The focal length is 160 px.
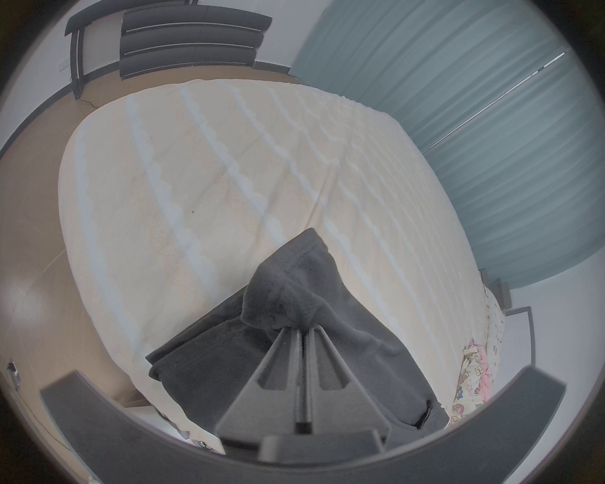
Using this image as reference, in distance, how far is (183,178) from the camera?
129 millimetres

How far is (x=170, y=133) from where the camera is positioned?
0.13m

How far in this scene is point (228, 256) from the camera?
131mm

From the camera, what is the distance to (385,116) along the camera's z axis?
728mm

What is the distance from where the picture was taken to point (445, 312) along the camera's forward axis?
1.009 feet

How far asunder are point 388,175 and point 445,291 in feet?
1.12

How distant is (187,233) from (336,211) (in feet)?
0.57

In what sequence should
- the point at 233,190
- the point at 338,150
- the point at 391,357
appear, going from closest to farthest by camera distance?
the point at 233,190, the point at 391,357, the point at 338,150

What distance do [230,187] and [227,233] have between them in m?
0.05

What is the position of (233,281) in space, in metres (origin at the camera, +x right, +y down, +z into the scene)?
(-0.055, 0.033, 0.126)

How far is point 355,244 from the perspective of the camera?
0.688ft

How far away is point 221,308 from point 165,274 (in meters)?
0.05

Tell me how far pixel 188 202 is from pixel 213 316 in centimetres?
9.9

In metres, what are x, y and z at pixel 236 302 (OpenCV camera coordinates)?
(-0.051, 0.047, 0.118)

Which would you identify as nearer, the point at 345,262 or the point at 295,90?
the point at 345,262

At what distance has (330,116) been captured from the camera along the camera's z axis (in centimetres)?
31.5

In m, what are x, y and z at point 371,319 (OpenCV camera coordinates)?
(0.086, 0.095, 0.180)

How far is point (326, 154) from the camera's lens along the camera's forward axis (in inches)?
9.93

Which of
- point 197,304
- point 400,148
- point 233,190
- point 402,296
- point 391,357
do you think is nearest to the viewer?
point 197,304

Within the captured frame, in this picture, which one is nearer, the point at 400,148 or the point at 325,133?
the point at 325,133

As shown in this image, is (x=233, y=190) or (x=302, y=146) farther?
(x=302, y=146)

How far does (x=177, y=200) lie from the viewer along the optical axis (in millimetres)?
121

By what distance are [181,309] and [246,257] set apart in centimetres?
6.7
